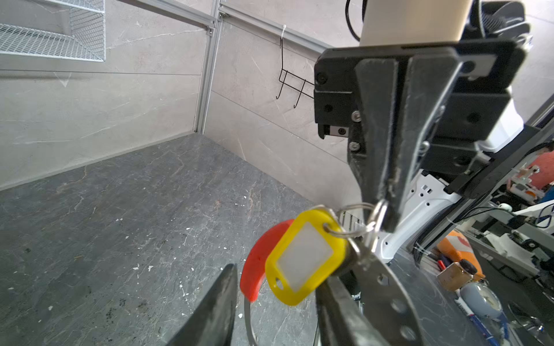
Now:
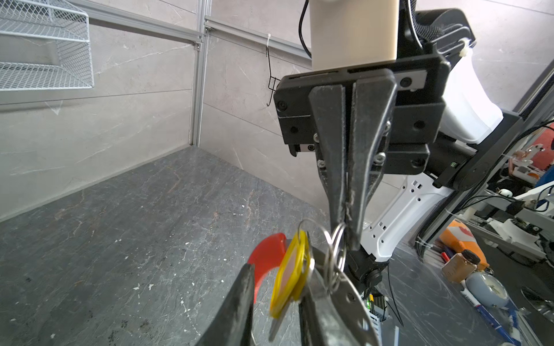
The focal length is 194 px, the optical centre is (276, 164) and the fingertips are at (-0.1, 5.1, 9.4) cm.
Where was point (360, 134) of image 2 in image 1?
[412, 111]
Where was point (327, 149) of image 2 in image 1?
[372, 123]
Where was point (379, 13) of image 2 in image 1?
out of view
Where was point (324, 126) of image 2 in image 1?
[370, 99]
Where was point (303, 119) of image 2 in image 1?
[342, 96]
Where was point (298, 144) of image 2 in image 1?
[328, 124]
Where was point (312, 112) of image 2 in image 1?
[357, 85]
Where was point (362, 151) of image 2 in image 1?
[413, 129]
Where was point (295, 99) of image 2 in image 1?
[337, 72]
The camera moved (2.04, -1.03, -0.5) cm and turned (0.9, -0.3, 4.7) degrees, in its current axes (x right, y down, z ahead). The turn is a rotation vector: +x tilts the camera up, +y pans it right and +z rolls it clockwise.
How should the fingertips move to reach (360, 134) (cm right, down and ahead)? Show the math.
In image 1: (412, 111)
Lens distortion: small
Corrected for the turn = (412, 111) rotated by (-0.9, 0.3, -4.7) degrees = (408, 103)
Disparity in x = 408 - 360 = 48 px
Pixels from centre = 408 - 276 = 132 px
Depth = (focal length * move right - pixels from centre * move ahead) / disparity = (194 * 2.04 - 132 * (-0.5)) / 48 = (395.76 - (-66)) / 48 = 461.76 / 48 = 9.6 cm
Right of the camera = (x - centre x) * depth / focal length = (360 - 276) * 9.6 / 194 = 4.2 cm
Down from the camera = (y - centre y) * depth / focal length = (134 - 164) * 9.6 / 194 = -1.5 cm
Offset = (right, down, depth) - fingertips = (4.2, -1.5, 9.6) - (-0.1, 5.1, 9.4) = (4.3, -6.6, 0.2) cm
Between the fingers? no
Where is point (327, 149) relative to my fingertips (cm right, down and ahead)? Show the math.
In image 1: (372, 123)
Lens distortion: small
Corrected for the turn = (372, 123) rotated by (-0.9, 0.3, -4.7) degrees = (369, 118)
Disparity in x = 369 - 327 = 42 px
Pixels from centre = 369 - 276 = 93 px
Depth = (focal length * move right - pixels from centre * move ahead) / disparity = (194 * 2.04 - 93 * (-0.5)) / 42 = (395.76 - (-46.5)) / 42 = 442.26 / 42 = 10.5 cm
Right of the camera = (x - centre x) * depth / focal length = (327 - 276) * 10.5 / 194 = 2.8 cm
Down from the camera = (y - centre y) * depth / focal length = (149 - 164) * 10.5 / 194 = -0.8 cm
Offset = (right, down, depth) - fingertips = (2.8, -0.8, 10.5) - (-0.1, 5.1, 9.4) = (2.9, -5.9, 1.1) cm
Between the fingers? no
